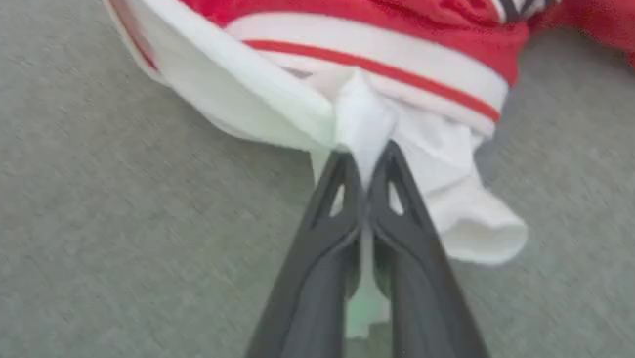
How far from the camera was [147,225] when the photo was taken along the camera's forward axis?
0.145 metres

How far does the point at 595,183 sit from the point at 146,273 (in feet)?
0.429

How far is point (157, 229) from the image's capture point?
14.4 cm

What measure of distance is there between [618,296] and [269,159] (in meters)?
0.104

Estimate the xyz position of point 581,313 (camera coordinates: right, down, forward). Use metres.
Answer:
(0.069, 0.035, 0.124)

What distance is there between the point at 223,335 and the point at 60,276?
0.052m

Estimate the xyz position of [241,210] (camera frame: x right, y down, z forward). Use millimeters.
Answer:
(-22, 9, 143)

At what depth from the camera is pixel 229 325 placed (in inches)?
5.20

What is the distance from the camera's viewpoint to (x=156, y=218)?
0.477ft

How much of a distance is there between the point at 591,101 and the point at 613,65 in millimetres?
17

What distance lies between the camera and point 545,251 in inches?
5.10

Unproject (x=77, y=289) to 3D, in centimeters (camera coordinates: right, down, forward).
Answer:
(-6.7, 3.0, 14.1)

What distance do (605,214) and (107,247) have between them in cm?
14.2

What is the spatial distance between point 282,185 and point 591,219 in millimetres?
89

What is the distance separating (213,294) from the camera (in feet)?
0.444

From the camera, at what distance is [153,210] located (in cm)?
14.6

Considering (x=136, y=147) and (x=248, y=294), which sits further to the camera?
(x=136, y=147)

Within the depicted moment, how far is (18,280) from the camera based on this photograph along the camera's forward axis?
0.144 metres

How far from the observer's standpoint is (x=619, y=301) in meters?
0.124

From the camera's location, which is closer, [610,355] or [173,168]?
[610,355]
